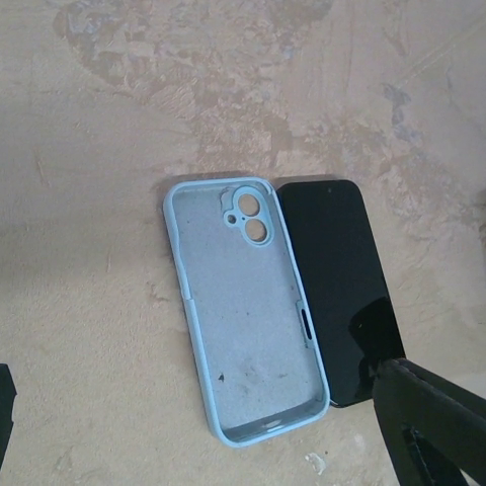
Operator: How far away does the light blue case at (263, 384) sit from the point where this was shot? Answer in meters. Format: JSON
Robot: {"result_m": 0.230}
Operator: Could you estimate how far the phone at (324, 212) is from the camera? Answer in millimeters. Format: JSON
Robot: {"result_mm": 272}
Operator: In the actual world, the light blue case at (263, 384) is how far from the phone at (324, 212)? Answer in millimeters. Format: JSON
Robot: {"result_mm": 123}
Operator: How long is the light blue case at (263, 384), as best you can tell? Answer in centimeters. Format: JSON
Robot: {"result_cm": 15.3}
